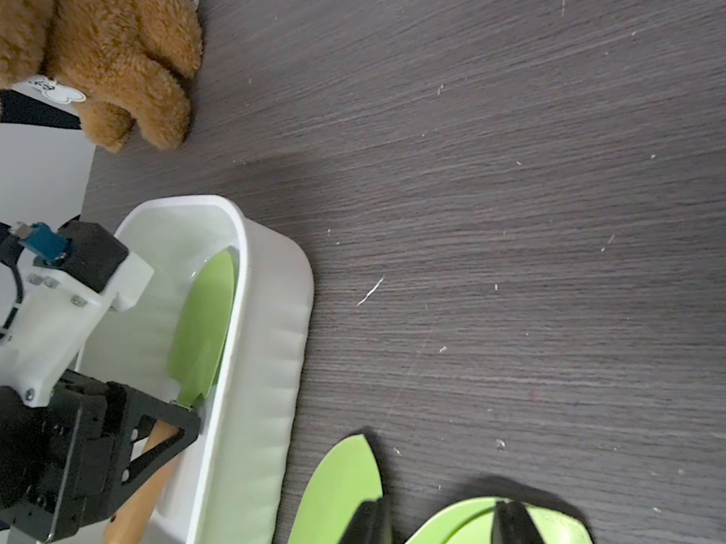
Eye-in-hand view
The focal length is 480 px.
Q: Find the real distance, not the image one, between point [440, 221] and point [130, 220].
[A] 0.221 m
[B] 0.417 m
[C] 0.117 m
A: [A]
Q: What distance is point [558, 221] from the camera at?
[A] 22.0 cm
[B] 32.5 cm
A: [A]
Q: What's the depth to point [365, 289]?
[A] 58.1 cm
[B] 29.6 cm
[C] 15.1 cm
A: [B]
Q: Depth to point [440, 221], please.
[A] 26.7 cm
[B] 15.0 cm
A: [A]
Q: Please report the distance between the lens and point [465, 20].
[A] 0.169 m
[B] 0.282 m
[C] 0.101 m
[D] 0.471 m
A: [B]
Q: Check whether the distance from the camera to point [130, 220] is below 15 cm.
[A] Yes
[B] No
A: [B]
